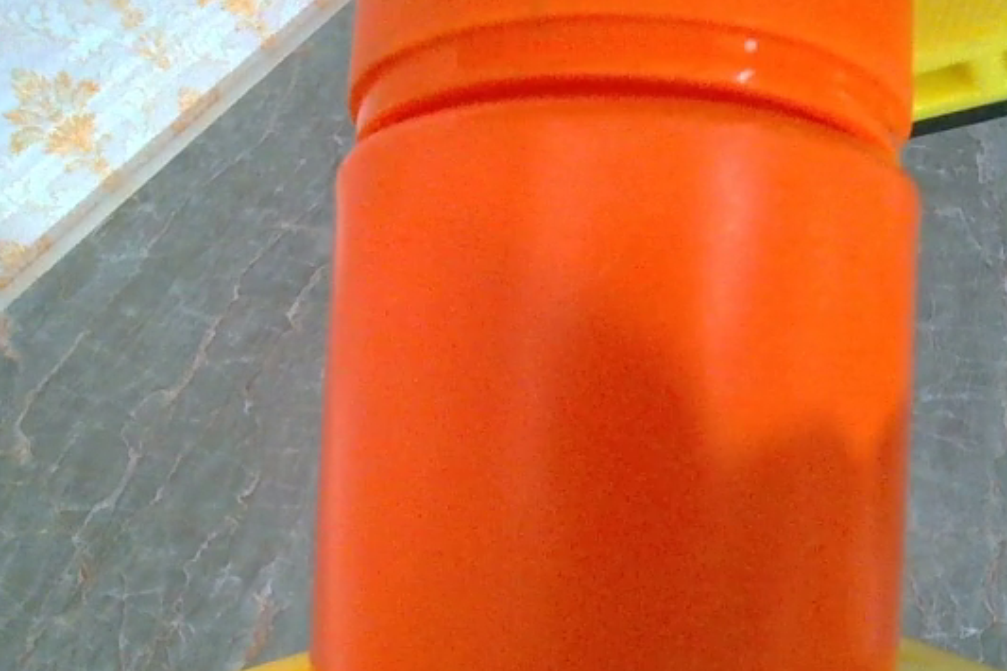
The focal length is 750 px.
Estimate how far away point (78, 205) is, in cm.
44.4
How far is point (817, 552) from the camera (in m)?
0.055
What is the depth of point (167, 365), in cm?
36.4
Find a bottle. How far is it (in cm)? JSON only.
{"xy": [613, 465], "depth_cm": 5.2}
